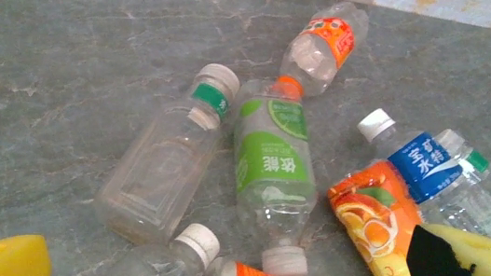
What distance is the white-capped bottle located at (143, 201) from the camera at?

24.1 cm

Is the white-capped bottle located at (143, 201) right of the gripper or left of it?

left

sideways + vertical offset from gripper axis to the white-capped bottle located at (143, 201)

left by 5.5 cm, down by 8.8 cm

